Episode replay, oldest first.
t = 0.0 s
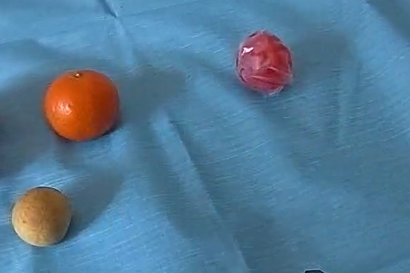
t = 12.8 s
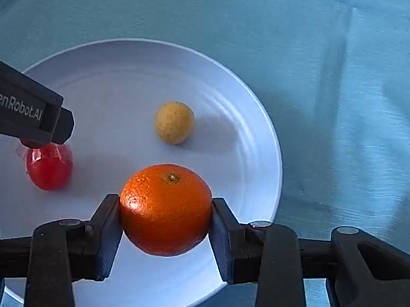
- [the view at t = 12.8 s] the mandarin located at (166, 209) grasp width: 1.2 in.
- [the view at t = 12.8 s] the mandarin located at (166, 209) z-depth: 4.9 in.
